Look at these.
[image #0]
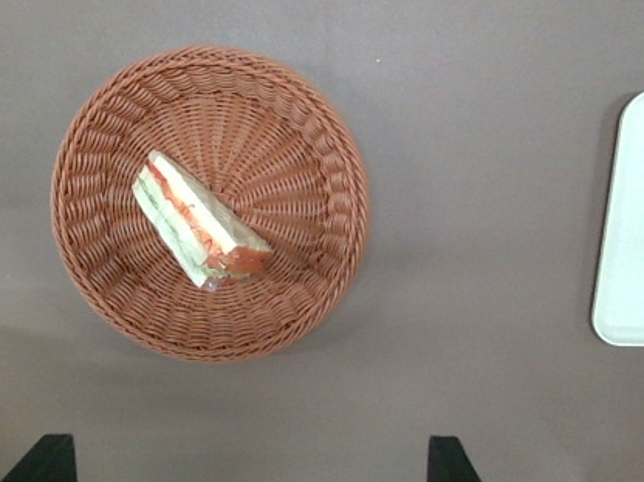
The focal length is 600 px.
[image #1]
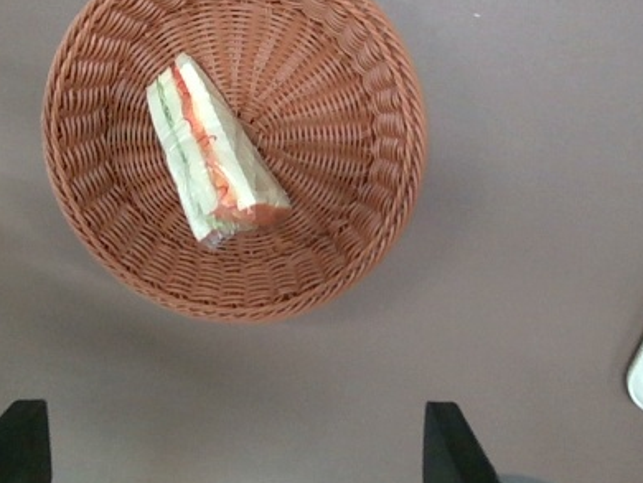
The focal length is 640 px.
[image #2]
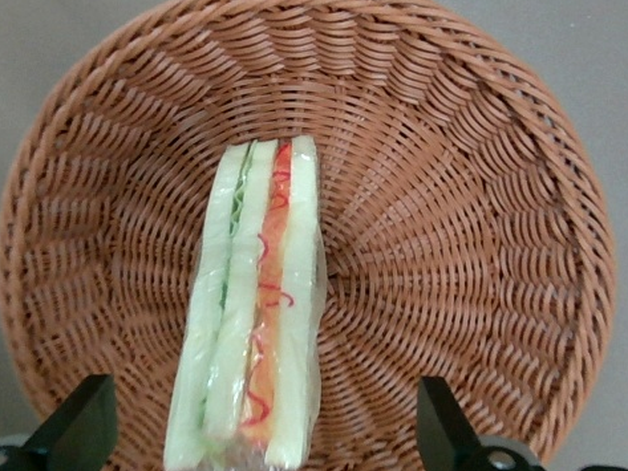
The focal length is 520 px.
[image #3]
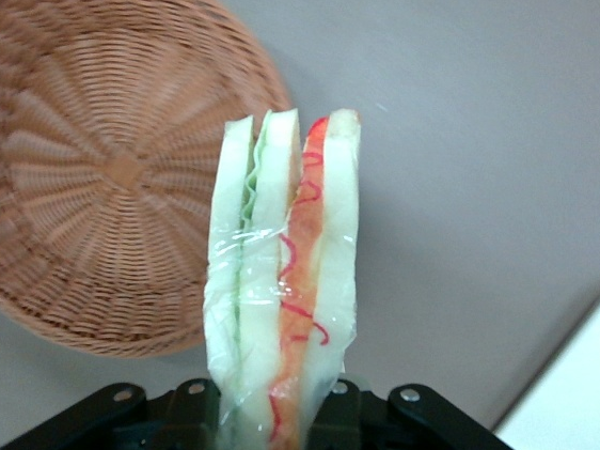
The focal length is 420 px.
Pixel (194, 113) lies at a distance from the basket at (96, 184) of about 10.6 cm.
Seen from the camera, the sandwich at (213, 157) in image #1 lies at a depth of 43.8 cm.
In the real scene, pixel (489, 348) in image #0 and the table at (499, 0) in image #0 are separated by 35.1 cm, point to point.
